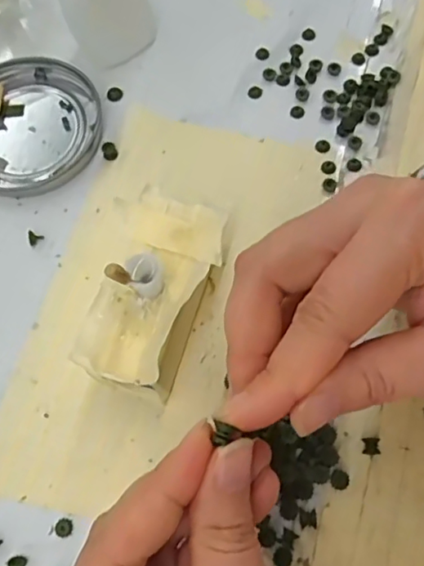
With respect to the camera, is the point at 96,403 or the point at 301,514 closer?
the point at 301,514

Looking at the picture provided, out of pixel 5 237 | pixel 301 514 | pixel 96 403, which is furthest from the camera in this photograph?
pixel 5 237

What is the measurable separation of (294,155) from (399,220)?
13.9 cm

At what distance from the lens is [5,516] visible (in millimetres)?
236

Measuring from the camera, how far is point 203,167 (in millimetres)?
290

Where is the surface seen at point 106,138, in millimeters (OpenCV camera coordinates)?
(-54, -74, 302)

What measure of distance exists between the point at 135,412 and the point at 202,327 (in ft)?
0.157

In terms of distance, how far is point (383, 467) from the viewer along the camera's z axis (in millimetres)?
227

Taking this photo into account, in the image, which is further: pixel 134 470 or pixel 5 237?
pixel 5 237

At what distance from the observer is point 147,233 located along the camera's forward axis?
0.790ft

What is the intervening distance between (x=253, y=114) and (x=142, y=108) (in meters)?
0.060

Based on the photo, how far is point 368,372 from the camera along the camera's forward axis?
0.162m

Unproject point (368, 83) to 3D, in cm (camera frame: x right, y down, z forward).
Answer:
(8.1, -10.2, 29.4)

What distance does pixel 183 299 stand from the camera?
230mm

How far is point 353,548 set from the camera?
21.8cm

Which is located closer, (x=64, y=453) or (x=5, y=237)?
(x=64, y=453)

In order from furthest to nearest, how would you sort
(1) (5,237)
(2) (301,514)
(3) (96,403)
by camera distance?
(1) (5,237) → (3) (96,403) → (2) (301,514)

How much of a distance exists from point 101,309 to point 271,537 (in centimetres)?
11.4

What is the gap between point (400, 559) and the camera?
214 millimetres

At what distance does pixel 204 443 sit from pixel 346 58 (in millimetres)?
233

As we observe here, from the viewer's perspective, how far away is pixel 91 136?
0.301 m

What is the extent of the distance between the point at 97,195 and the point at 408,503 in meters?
0.201

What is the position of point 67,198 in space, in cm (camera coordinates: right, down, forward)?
(-7.1, -4.1, 28.8)
